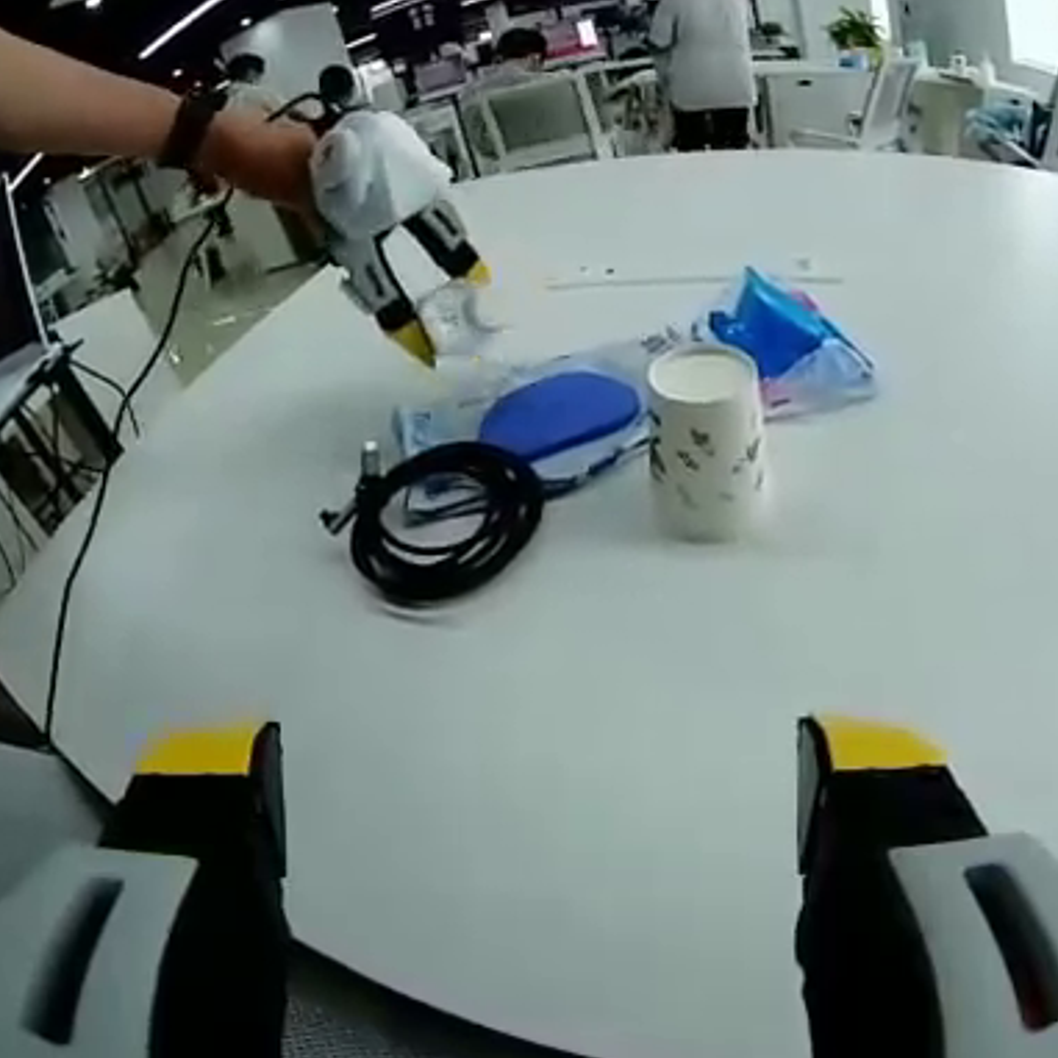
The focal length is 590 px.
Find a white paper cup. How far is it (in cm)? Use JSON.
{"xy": [706, 417], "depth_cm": 25.3}
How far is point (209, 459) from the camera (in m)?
0.485
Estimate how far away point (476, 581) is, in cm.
29.6
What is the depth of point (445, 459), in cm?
35.1
